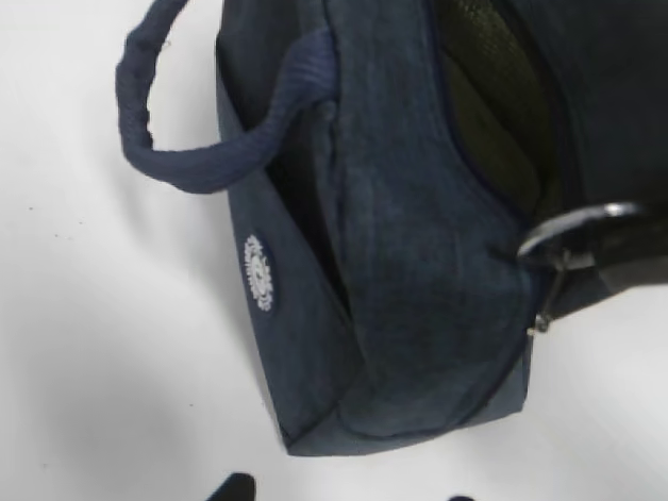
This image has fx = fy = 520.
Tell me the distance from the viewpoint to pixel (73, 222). About 7 inches.
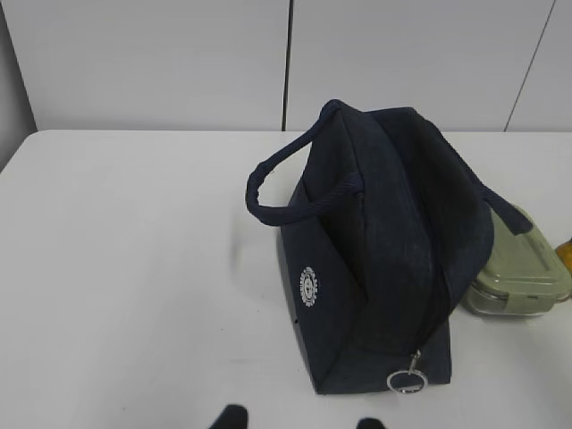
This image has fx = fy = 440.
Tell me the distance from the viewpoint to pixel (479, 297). About 16 inches.
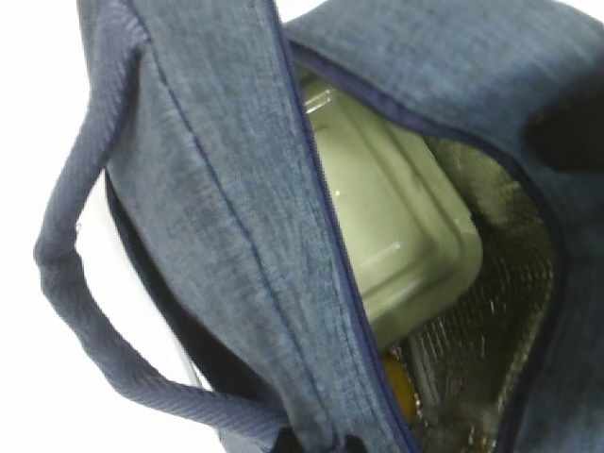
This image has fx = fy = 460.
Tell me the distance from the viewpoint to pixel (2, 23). About 9 inches.
